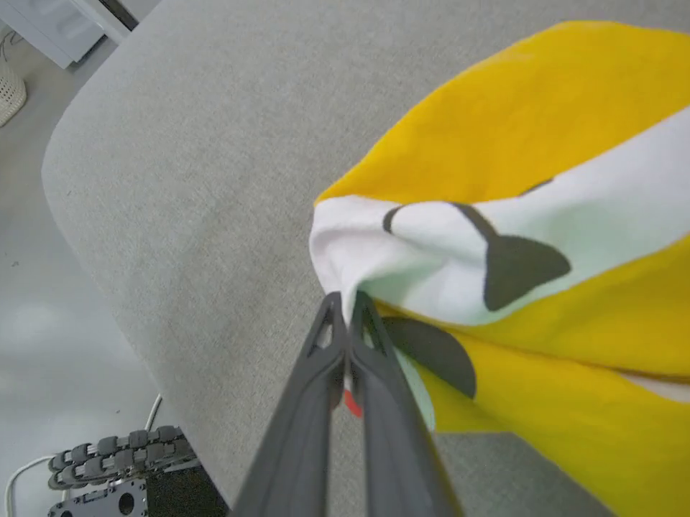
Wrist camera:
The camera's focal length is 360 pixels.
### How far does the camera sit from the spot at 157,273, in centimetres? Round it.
About 24 cm from the camera.

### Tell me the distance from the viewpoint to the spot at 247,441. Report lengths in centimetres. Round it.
I'd say 18 cm.

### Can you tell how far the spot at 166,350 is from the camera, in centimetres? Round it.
Approximately 22 cm.

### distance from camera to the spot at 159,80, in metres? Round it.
Depth: 0.30 m.

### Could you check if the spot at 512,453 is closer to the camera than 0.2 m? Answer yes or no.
yes

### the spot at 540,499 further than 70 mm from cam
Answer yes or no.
yes

